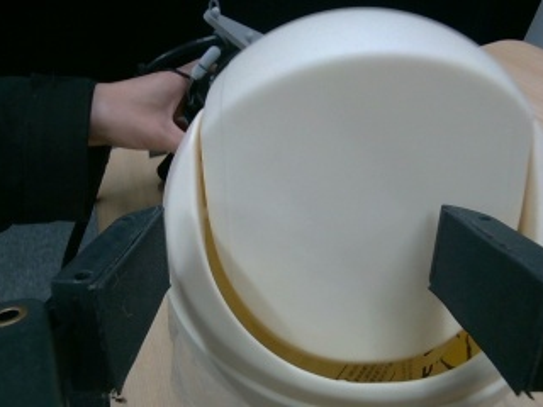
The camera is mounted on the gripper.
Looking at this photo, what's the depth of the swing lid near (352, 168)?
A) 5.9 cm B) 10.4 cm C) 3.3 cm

B) 10.4 cm

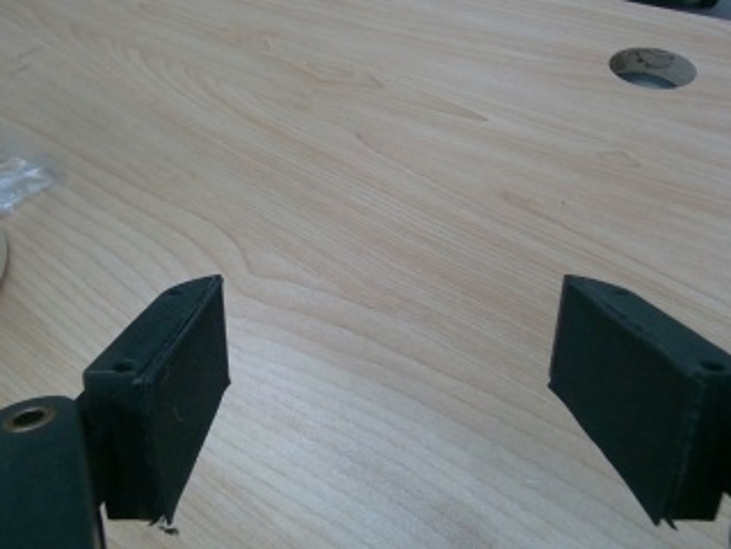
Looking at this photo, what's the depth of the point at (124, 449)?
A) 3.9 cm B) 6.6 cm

B) 6.6 cm

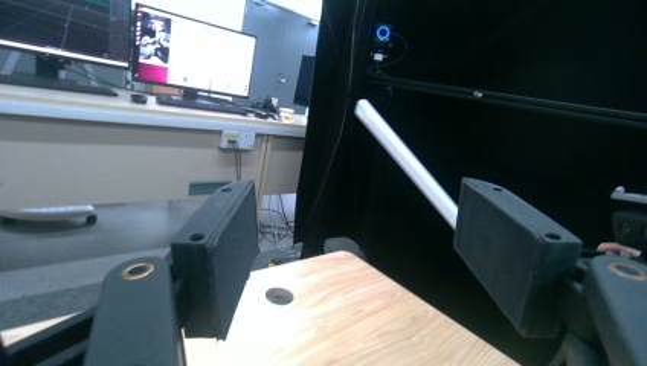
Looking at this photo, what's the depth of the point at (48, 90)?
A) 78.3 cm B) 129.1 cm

B) 129.1 cm

